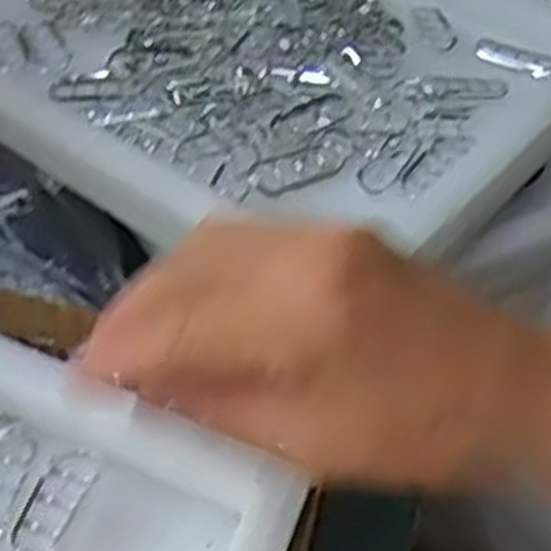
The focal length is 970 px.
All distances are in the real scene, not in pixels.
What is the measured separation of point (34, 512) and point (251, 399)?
0.132 meters

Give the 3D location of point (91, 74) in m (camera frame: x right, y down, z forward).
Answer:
(-0.102, -0.112, 0.540)

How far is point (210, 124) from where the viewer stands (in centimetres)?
50.9

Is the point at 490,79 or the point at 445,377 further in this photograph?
the point at 490,79

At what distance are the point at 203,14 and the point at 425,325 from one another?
13.57 inches

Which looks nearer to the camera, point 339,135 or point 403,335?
point 403,335

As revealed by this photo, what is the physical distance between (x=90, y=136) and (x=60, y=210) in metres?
0.063

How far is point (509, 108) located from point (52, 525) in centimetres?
33.1

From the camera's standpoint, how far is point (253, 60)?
544 mm

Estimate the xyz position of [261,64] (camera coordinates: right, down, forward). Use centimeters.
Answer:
(-0.8, -11.9, 54.2)

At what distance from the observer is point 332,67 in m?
0.546

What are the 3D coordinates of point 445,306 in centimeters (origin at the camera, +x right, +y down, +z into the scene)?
(5.2, 0.9, 29.5)

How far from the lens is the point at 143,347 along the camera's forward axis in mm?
308

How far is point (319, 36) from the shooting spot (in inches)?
21.84

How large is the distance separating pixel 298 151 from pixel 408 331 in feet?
0.768

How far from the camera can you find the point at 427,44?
1.887 ft

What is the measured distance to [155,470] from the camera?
40.2 cm

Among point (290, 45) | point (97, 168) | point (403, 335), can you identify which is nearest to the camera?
point (403, 335)

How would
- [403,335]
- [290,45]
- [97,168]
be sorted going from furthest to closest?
[290,45] → [97,168] → [403,335]

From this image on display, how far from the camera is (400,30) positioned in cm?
58.1

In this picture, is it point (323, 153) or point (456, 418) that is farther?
point (323, 153)

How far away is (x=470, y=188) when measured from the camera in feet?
1.639

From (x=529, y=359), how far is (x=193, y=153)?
0.249m
